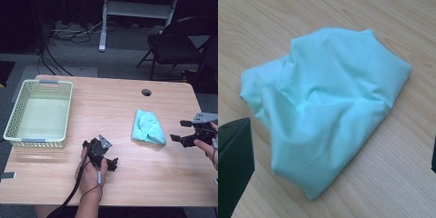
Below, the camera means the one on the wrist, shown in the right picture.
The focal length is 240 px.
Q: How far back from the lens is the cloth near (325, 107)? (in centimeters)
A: around 19.7 cm
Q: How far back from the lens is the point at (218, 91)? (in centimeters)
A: around 23.5 cm
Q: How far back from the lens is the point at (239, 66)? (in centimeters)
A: around 25.5 cm
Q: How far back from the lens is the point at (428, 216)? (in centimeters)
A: around 17.5 cm
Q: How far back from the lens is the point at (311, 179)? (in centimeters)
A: around 16.5 cm
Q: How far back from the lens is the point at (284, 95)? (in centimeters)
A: around 20.4 cm
